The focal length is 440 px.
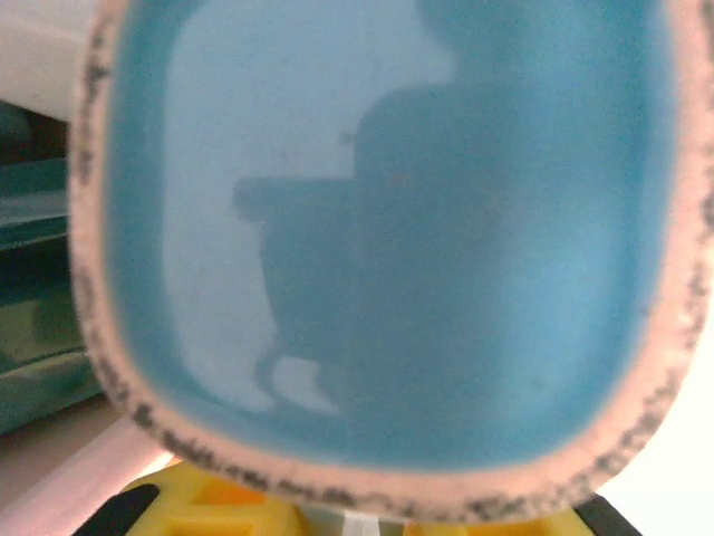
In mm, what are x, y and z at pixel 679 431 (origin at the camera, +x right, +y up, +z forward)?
(97, -48, 130)

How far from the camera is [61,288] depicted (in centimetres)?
10.0

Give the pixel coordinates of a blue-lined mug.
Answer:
(379, 223)

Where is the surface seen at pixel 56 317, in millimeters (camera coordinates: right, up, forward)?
(-70, -10, 101)

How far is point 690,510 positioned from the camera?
0.13 meters

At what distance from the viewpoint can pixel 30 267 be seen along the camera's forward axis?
92 millimetres

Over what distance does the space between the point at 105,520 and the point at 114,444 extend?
0.06 m

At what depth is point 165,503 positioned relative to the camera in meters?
0.06

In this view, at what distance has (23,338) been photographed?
9.4cm

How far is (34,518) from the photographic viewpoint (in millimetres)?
92

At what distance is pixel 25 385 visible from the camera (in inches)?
3.97

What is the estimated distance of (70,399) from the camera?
0.392 feet
